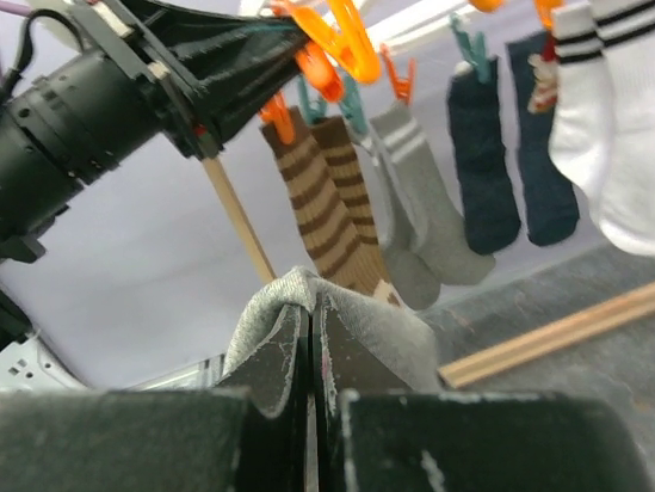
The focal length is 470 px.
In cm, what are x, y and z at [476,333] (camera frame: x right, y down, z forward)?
(21.7, 12.8, 68.3)

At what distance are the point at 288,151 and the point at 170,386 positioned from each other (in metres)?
0.585

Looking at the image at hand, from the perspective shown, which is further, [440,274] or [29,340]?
[440,274]

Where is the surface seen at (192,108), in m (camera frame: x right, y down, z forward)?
(-0.070, -0.071, 0.239)

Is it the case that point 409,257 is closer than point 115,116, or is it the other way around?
point 115,116

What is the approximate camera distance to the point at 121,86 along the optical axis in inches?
9.17

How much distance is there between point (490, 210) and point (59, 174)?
46.2 cm

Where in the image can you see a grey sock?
[384, 337]

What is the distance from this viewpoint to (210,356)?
2.695ft

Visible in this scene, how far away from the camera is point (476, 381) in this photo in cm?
61.1

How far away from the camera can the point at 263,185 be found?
0.680 metres

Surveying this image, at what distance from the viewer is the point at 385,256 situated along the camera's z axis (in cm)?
54.4

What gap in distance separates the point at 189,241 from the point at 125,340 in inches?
8.74

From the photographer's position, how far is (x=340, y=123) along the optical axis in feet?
1.453

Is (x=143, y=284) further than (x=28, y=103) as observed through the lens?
Yes

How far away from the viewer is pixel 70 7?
23.2cm

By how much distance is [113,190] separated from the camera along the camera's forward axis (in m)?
0.641

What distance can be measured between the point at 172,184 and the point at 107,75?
435 mm
